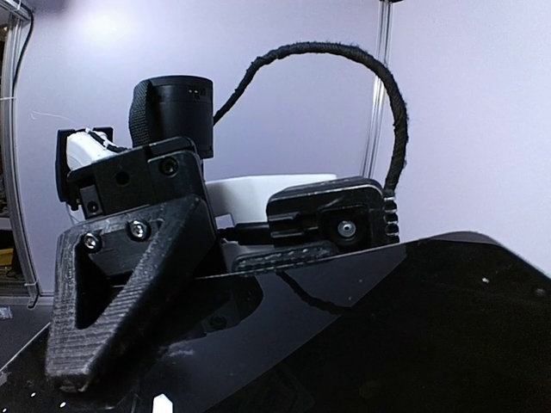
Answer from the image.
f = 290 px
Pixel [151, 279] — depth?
0.072m
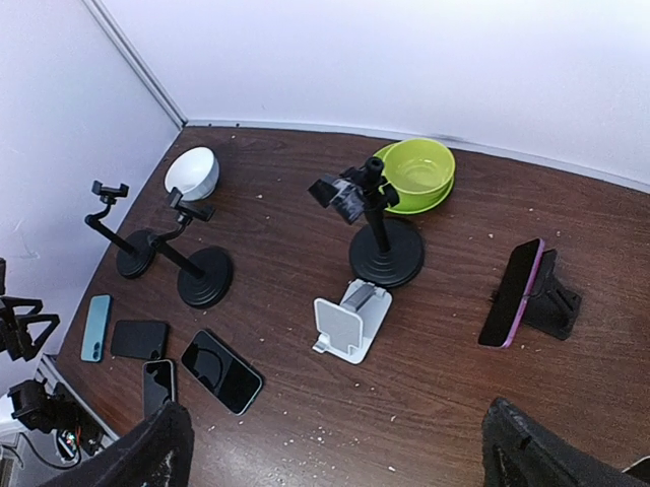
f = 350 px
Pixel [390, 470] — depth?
0.368m
